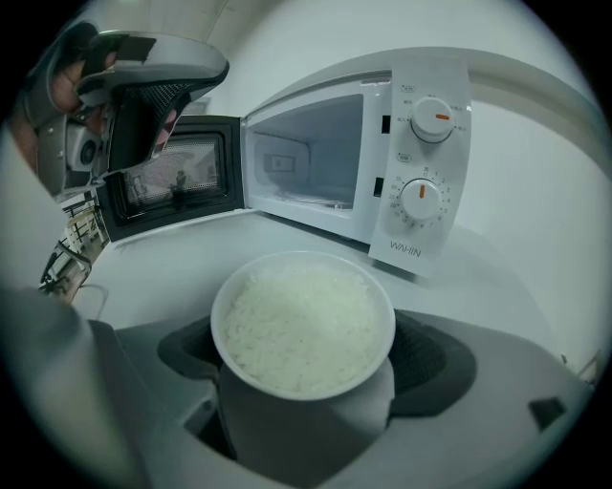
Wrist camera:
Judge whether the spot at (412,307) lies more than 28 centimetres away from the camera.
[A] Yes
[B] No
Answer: [B]
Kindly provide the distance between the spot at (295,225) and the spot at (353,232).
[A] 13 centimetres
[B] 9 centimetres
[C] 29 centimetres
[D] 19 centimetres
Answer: [A]
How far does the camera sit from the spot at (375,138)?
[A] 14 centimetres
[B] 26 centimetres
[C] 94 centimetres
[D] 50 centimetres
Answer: [A]
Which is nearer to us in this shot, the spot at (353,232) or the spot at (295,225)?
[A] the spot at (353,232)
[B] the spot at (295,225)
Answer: [A]
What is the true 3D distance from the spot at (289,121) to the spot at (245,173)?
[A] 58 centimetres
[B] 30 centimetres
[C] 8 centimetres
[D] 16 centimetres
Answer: [D]
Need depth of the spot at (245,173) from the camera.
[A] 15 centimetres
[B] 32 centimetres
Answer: [B]
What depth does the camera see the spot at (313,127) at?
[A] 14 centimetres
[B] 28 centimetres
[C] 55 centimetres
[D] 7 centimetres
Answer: [B]
